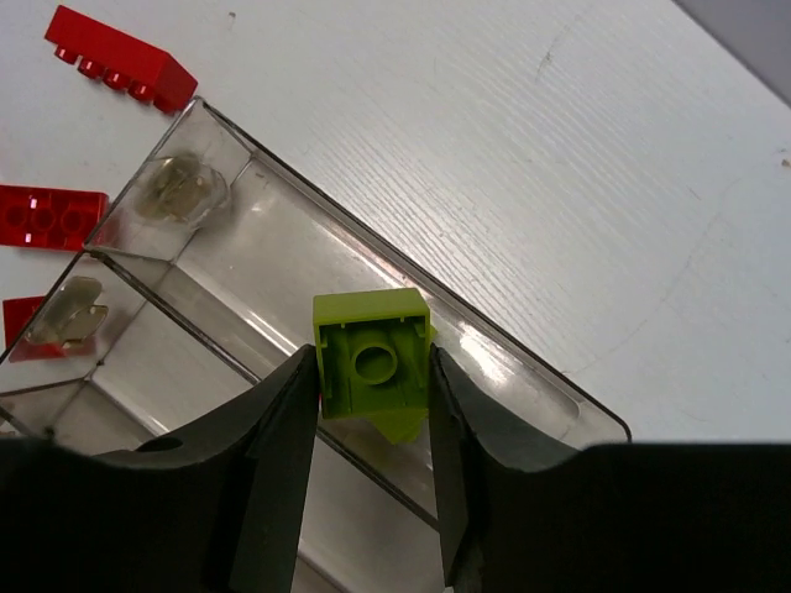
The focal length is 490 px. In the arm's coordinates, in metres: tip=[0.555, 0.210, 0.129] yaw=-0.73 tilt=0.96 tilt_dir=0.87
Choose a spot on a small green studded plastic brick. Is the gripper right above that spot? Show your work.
Small green studded plastic brick: at (372, 334)
Spot straight below the gripper: (375, 357)
Offset right in the image ~ 0.000 m
Offset up in the image ~ 0.007 m
Image right, in the arm's axes = (cos(yaw), sin(yaw)) = (cos(-0.73), sin(-0.73)) = (0.745, -0.667)
Image up, in the arm's axes = (-sin(yaw), cos(yaw)) = (0.667, 0.745)
Move = offset right * image right + offset up * image up = 0.000 * (0.745, -0.667) + 0.007 * (0.667, 0.745) = (0.005, 0.005) m
Goal = tip + move = (0.555, 0.210) + (0.005, 0.005) = (0.560, 0.215) m
Distance to move = sqrt(0.005**2 + 0.005**2) = 0.007 m
Lined up (within 0.02 m)? 0.007 < 0.02, so yes
